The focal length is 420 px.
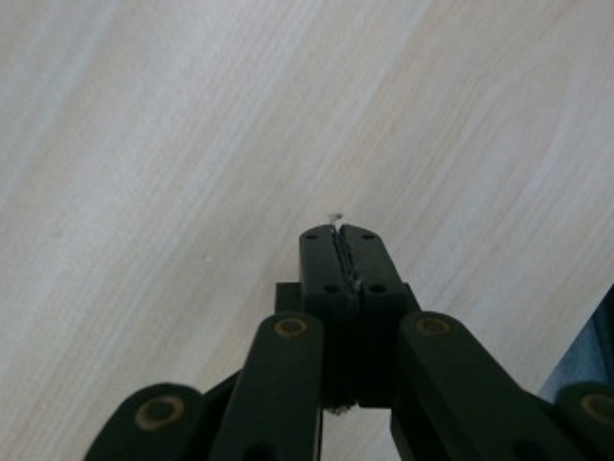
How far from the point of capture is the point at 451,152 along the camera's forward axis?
14.5 centimetres

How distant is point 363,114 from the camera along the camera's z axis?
0.141m

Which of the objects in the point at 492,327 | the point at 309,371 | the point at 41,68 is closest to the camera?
the point at 309,371

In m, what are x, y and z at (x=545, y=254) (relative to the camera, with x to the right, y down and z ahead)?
(0.087, 0.009, 0.152)

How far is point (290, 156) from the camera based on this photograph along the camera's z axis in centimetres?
14.0

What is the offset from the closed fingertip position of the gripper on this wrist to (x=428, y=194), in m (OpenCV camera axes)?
(0.034, -0.020, 0.032)

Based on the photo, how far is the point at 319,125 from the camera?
140 millimetres

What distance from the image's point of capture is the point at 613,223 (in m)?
0.152

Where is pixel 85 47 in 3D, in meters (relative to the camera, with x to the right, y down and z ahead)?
(-0.071, -0.059, 0.132)

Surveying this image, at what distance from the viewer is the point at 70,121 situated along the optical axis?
134 millimetres

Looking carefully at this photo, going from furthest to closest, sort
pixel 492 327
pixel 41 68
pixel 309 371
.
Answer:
pixel 492 327
pixel 41 68
pixel 309 371

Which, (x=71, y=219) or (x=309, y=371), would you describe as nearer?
(x=309, y=371)

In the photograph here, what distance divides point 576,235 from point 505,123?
4.9 cm

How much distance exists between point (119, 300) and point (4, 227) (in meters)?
0.044

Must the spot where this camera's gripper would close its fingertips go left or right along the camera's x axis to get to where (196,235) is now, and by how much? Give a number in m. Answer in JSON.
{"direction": "left", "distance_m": 0.046}

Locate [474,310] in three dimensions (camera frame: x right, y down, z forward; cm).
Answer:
(6.1, 2.9, 15.2)

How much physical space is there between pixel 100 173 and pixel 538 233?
0.503ft

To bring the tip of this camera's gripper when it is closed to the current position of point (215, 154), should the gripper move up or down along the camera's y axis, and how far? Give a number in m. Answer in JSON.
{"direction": "up", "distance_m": 0.033}

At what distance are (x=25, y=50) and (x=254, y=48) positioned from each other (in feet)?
0.237

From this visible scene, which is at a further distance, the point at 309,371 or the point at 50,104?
the point at 50,104

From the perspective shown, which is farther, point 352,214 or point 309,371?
point 352,214

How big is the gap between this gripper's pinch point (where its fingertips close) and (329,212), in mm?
33

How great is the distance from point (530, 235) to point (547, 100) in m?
0.047

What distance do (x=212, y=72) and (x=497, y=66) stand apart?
9.7 centimetres

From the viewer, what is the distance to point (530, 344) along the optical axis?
155 mm

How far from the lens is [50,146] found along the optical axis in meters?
0.134

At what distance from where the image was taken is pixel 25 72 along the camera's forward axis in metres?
0.131
